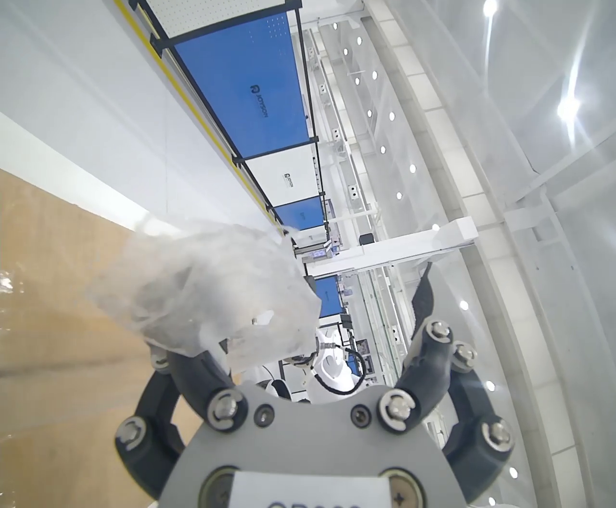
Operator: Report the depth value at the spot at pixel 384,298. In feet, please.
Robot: 24.4 feet
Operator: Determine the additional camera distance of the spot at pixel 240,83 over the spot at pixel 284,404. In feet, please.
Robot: 6.7 feet
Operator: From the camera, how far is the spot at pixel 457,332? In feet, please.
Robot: 0.3 feet
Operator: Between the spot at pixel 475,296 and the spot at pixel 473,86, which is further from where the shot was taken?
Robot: the spot at pixel 475,296
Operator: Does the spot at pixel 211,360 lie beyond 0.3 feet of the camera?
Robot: no
